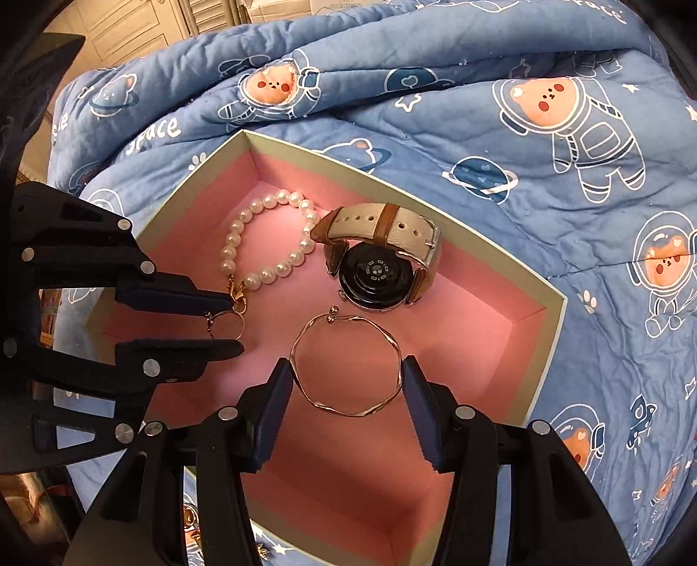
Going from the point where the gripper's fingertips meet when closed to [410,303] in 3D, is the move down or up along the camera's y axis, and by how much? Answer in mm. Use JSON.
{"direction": "up", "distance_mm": 31}

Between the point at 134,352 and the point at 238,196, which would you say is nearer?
the point at 134,352

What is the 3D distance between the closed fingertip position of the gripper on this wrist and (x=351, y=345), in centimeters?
1.2

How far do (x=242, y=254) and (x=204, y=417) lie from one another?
0.326 ft

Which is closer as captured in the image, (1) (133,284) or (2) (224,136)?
(1) (133,284)

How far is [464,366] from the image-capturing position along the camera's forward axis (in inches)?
5.16

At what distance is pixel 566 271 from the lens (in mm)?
143

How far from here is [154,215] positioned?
10.8 centimetres

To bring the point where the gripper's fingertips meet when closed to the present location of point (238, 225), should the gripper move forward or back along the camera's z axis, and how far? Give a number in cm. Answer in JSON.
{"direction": "forward", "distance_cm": 2.3}

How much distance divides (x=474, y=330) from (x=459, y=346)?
0.043 feet

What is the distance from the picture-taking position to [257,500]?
4.22 inches

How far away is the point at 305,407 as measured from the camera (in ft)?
0.415

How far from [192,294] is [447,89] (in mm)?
212

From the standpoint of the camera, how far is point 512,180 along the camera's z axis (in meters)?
0.152

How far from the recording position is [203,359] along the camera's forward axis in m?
0.098

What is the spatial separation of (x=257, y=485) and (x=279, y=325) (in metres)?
0.092

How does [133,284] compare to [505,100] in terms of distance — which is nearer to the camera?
[133,284]

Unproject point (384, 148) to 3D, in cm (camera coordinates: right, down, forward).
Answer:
(2.7, -10.7, 17.4)

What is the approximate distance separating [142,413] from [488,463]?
11.0 centimetres

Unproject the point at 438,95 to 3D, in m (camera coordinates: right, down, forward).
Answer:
(0.064, -0.140, 0.142)

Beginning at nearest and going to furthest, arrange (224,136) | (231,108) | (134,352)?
(134,352) < (231,108) < (224,136)

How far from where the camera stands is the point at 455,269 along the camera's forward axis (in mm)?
134

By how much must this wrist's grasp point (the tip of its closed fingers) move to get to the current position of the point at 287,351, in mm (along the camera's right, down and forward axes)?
(-33, -6, 6)

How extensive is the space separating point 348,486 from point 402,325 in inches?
3.59

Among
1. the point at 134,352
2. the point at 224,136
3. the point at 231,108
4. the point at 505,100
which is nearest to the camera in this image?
the point at 134,352

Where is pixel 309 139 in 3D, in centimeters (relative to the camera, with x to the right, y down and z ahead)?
(-2.9, -11.6, 17.6)

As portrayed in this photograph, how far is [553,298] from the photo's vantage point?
9.8 centimetres
